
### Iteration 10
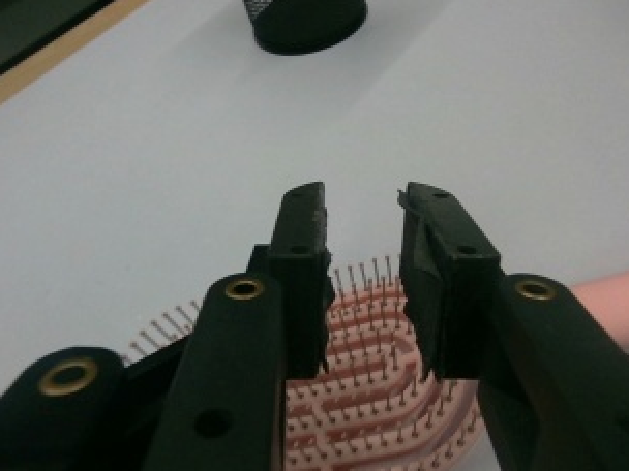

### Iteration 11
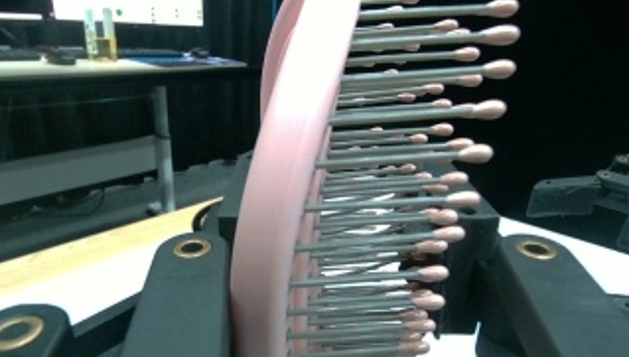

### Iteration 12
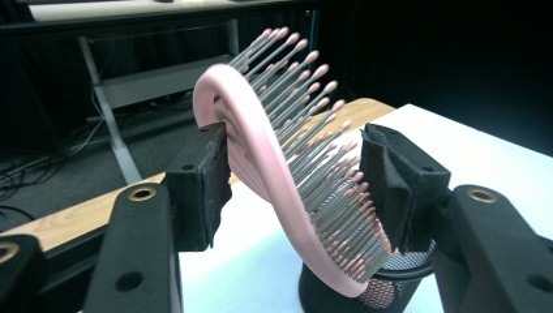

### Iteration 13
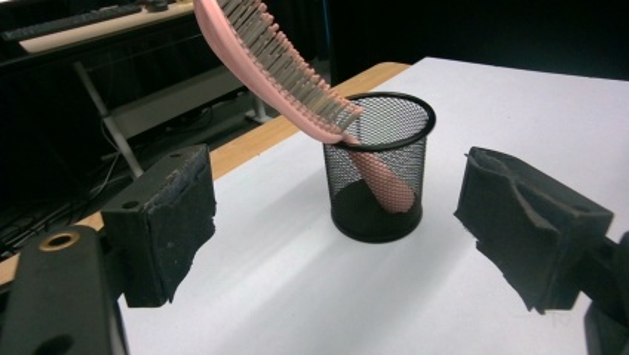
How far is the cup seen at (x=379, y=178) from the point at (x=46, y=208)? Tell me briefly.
roughly 192.4 centimetres

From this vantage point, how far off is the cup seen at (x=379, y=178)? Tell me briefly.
Roughly 23.4 centimetres.

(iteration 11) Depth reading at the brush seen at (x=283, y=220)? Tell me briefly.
About 6.4 centimetres from the camera.

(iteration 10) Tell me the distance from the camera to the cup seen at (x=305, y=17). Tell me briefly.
Looks like 30.8 centimetres.

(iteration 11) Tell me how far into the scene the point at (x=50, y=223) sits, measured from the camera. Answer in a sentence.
The depth is 183.3 centimetres.

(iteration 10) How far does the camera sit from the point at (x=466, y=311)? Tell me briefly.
Approximately 7.9 centimetres.

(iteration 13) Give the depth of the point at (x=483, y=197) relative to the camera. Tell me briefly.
Depth: 8.9 centimetres.

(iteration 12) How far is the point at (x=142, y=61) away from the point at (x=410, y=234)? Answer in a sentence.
My estimate is 184.0 centimetres.

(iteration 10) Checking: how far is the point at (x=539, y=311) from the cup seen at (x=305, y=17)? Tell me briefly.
Roughly 29.2 centimetres.

